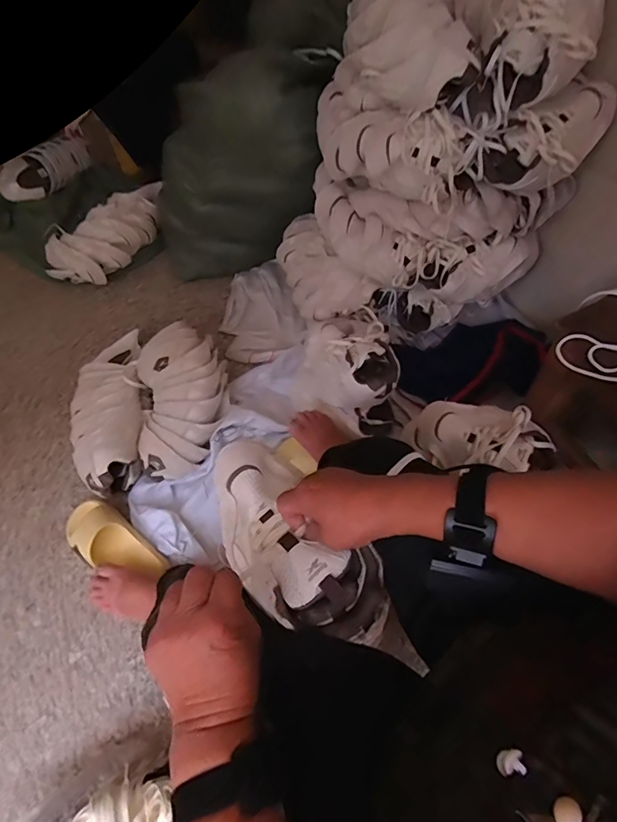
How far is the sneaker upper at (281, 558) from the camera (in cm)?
45.7
